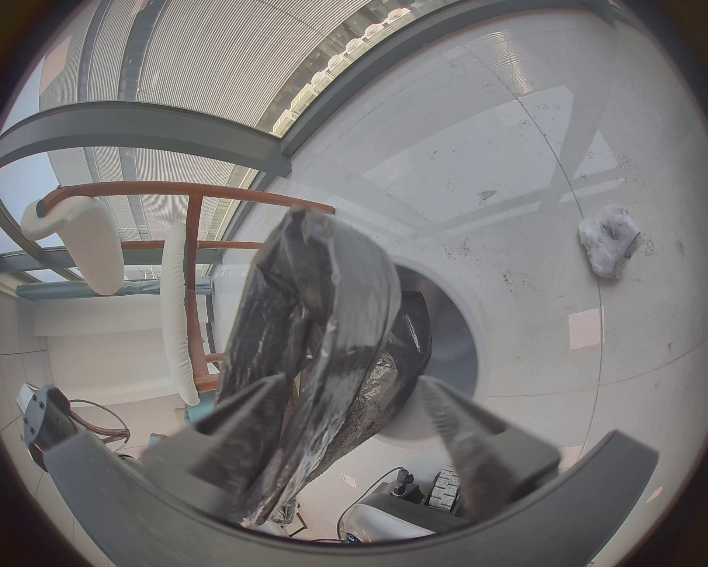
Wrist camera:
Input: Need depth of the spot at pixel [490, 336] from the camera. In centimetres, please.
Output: Around 31 cm.
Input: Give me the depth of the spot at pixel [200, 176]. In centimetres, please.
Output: Around 76 cm.
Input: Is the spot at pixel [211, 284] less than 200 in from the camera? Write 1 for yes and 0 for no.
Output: 1
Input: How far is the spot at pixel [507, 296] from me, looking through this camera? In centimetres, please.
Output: Around 29 cm.
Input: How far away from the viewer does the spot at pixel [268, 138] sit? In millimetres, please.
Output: Around 671 mm.
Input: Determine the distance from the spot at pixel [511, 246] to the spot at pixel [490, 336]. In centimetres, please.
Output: Around 17 cm.
